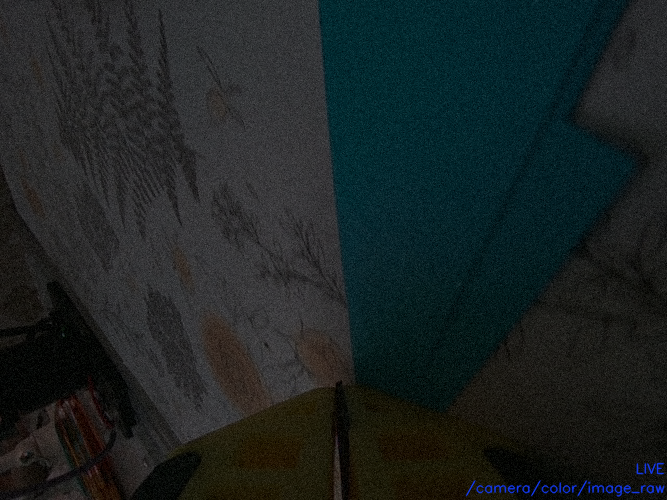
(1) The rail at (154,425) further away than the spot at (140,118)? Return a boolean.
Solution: True
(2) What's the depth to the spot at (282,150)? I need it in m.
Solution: About 0.084 meters.
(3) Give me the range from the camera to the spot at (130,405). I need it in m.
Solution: About 0.335 meters.
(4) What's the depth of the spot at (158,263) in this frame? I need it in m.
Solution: About 0.166 meters.
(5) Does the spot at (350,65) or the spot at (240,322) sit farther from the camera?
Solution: The spot at (240,322).
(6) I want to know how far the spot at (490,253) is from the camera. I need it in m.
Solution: About 0.058 meters.
